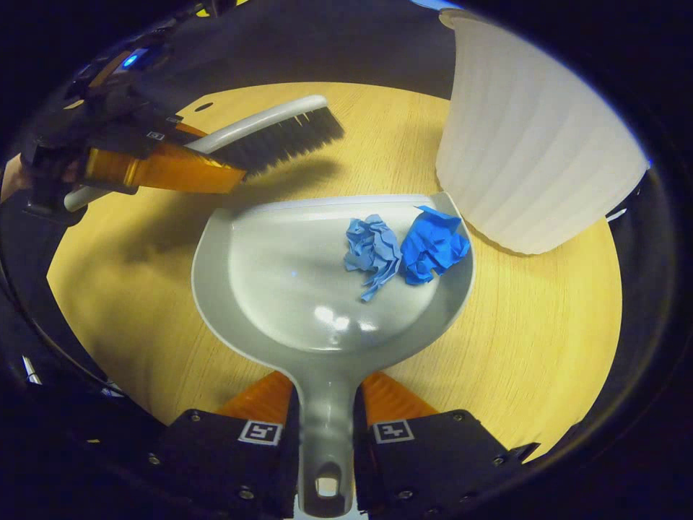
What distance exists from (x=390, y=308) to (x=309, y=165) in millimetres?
199

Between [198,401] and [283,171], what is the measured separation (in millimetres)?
294

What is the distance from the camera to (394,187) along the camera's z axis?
229 millimetres

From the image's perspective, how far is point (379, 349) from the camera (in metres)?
0.14

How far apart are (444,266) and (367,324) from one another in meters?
0.07

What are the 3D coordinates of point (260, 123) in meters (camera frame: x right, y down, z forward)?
(-0.055, -0.105, 0.121)

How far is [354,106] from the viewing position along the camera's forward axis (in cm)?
30.5

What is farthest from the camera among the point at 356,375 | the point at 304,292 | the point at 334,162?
the point at 334,162

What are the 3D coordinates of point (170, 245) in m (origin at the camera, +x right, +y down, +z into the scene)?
(-0.202, -0.021, 0.210)

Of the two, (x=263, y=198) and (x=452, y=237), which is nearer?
(x=452, y=237)

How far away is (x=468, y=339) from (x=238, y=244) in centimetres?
21.7

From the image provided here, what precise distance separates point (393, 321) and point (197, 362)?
180mm

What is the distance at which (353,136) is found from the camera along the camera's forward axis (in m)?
0.27

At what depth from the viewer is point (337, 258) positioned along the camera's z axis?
0.18 m

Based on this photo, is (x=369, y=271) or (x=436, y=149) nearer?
(x=369, y=271)

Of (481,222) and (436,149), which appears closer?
(481,222)

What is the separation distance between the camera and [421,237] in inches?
6.07

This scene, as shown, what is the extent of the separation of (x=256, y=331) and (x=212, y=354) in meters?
0.07

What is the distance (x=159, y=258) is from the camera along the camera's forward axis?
0.20m

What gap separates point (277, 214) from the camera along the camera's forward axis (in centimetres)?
18.6

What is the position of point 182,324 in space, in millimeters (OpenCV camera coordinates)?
(-157, 71, 174)

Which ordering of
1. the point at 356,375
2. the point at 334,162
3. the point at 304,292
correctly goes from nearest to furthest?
1. the point at 356,375
2. the point at 304,292
3. the point at 334,162

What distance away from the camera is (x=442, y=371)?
156mm
